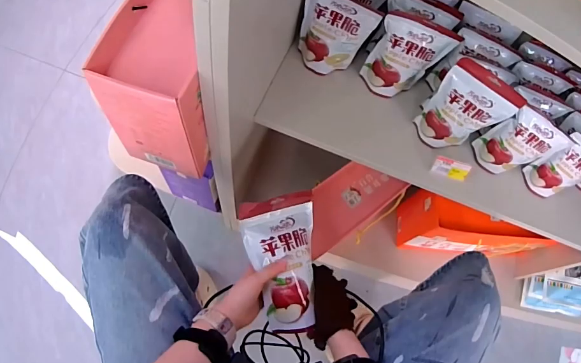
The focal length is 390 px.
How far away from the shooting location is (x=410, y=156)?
2.112 feet

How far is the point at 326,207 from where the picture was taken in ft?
2.445

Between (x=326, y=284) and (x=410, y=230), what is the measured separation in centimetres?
38.8

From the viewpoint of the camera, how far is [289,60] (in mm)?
670

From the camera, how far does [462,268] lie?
57.4 centimetres

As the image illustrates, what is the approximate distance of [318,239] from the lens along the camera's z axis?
2.341ft

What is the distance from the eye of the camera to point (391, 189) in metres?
0.790

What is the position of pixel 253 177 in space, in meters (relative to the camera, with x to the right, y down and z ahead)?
(-0.089, -0.010, 0.940)

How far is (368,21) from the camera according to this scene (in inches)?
21.43

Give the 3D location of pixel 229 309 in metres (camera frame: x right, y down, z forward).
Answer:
(-0.083, 0.160, 0.479)

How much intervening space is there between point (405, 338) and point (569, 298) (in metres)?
0.684

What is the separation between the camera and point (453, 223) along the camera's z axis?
743 millimetres

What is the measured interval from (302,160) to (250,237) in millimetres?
400

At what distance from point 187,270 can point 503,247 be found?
0.734m

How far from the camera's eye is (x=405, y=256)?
0.967 metres

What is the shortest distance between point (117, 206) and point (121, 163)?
0.468 meters

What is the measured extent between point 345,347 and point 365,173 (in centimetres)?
40.1

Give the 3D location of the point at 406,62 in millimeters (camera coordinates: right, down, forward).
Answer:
(178, -192, 585)
